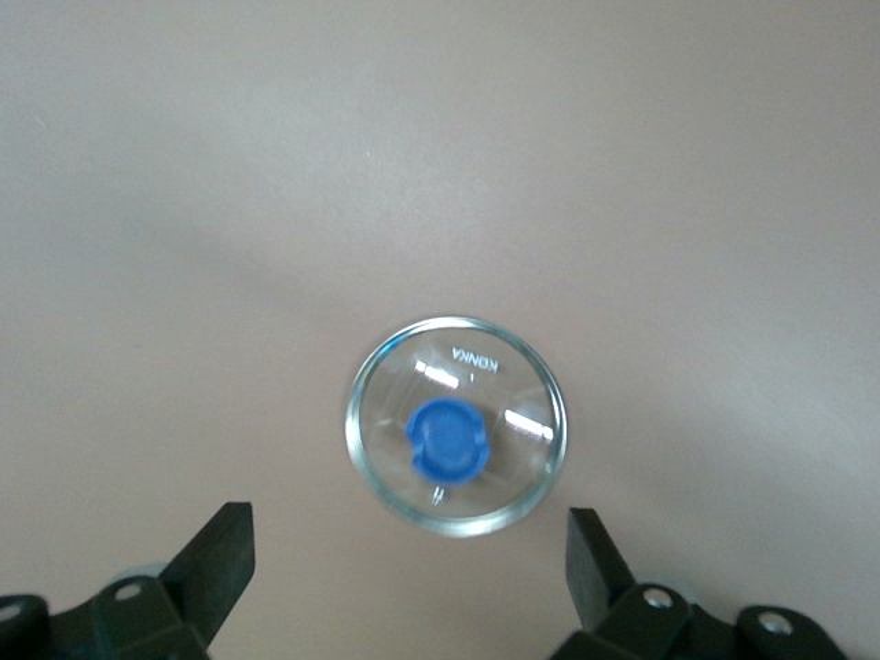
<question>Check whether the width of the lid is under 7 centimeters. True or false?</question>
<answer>false</answer>
